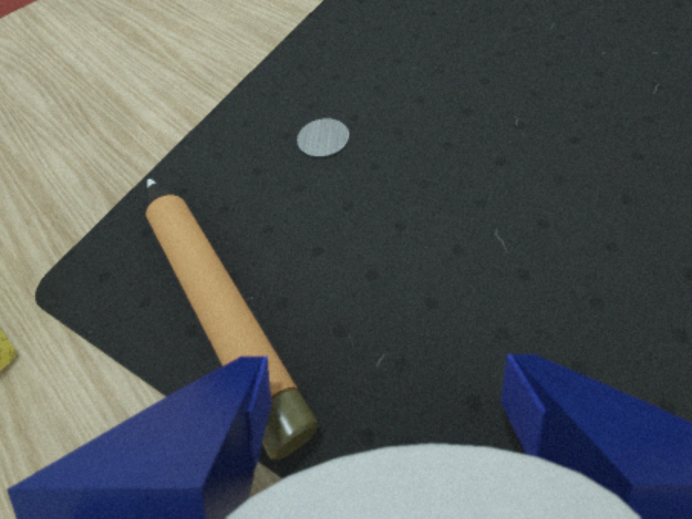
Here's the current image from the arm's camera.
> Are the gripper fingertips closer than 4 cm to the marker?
no
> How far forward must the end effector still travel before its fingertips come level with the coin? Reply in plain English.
9.6 cm from the fingertips.
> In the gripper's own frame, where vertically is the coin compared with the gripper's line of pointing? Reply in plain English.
Move 5.1 cm up.
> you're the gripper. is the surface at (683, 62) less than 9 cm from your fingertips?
no
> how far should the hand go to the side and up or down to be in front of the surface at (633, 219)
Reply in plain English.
It needs 9.0 cm to the right and 2.9 cm up.
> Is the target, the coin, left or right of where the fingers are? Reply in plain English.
Left, no doubt.
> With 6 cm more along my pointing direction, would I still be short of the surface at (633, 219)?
no
